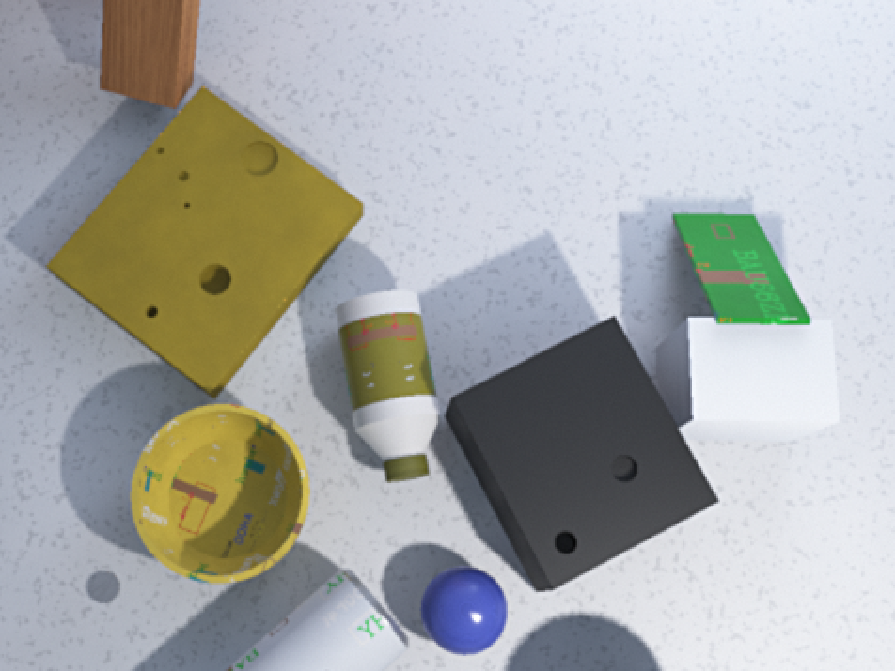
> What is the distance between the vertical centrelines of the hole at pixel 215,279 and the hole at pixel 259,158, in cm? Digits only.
9.3
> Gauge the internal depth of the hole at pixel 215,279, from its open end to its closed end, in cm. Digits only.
1.2
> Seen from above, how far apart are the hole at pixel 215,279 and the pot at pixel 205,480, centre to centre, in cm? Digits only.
14.8
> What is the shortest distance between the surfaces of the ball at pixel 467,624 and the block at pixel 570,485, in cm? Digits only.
2.3
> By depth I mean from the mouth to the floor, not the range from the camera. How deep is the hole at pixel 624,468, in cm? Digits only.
0.6
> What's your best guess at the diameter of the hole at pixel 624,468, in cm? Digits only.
1.7
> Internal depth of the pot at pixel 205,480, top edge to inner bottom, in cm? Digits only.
4.5
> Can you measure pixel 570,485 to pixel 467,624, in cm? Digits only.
10.9
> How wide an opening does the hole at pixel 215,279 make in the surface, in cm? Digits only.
2.2
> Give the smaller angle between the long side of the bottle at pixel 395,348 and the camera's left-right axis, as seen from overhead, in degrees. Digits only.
79
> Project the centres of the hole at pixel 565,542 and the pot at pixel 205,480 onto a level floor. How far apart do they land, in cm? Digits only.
22.1
